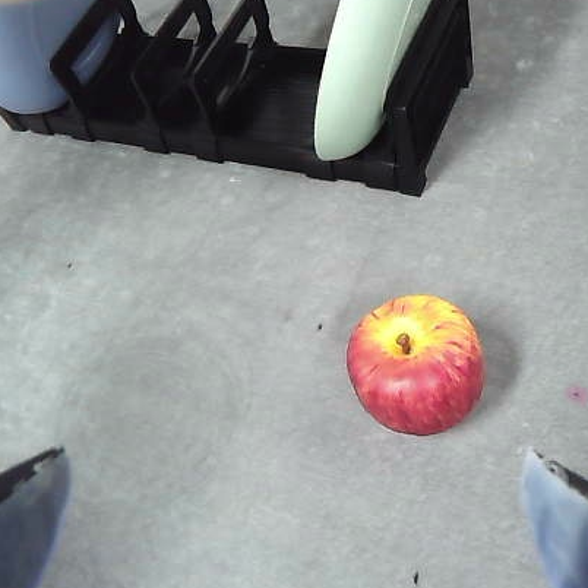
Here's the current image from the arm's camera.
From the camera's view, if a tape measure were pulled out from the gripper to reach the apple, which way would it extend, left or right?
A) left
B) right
B
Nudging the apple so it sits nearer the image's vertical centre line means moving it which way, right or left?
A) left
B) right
A
